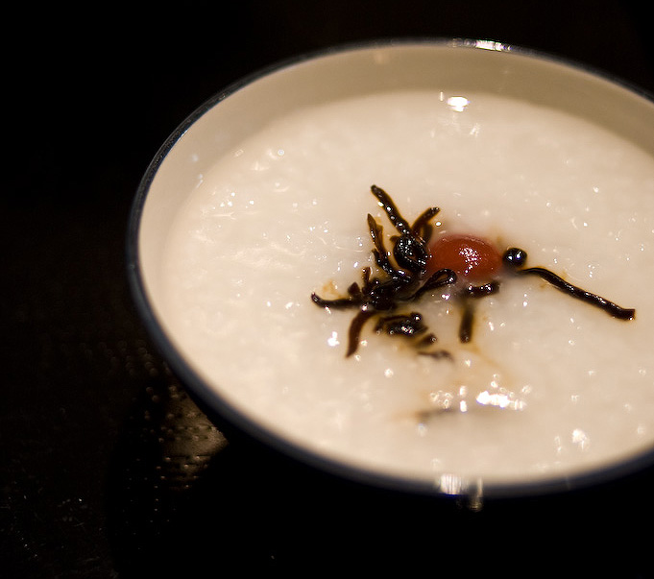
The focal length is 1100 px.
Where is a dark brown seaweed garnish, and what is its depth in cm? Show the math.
Position in the image: (432, 275)
Edges: (311, 295), (631, 309)
Apparent span = sqrt((631 - 311)^2 + (309 - 295)^2) = 320 px
Real span: about 5.6 cm
Depth = focal length * real span / apparent span = 1100 * 5.6 / 320 = 19.2 cm
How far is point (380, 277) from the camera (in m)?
0.193
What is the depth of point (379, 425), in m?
0.167
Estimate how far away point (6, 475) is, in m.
0.200
